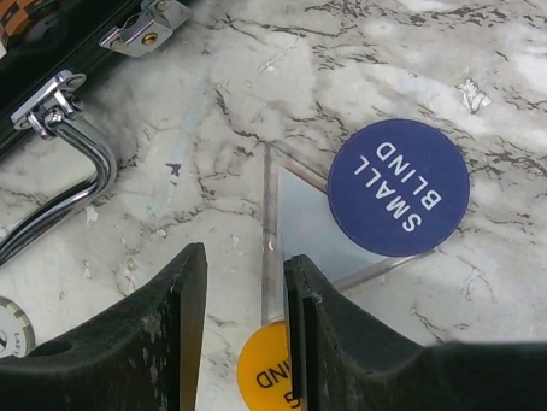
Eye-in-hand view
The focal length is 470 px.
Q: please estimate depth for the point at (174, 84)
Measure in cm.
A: Estimated at 18.8 cm.
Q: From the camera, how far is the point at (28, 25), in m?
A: About 0.150 m from the camera.
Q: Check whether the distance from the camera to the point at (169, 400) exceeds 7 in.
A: no
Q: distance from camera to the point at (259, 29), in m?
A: Close to 0.176 m.
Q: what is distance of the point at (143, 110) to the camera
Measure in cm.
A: Roughly 19.3 cm from the viewpoint.
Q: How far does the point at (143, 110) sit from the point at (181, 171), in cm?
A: Straight line: 3.0 cm.
